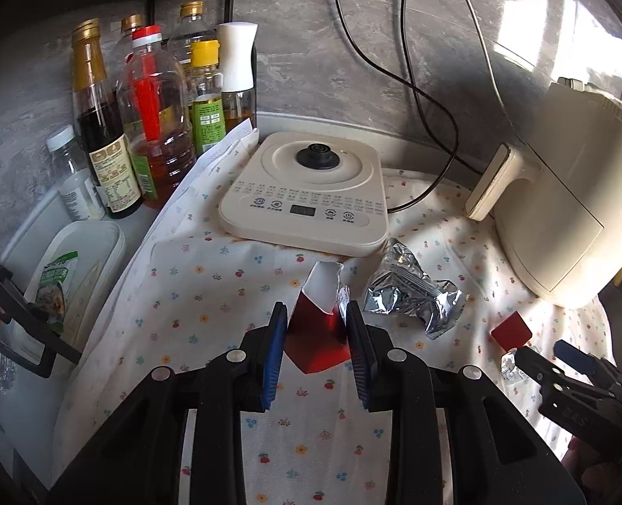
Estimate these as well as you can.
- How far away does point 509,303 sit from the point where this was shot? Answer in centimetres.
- 21.8 centimetres.
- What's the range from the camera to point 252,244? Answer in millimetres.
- 232 millimetres.
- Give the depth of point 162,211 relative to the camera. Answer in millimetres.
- 219 millimetres.
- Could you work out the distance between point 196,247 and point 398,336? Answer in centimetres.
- 19.5 centimetres.
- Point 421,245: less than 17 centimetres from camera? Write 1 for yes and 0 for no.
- 0
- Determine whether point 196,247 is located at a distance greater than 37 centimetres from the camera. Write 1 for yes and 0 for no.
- 0
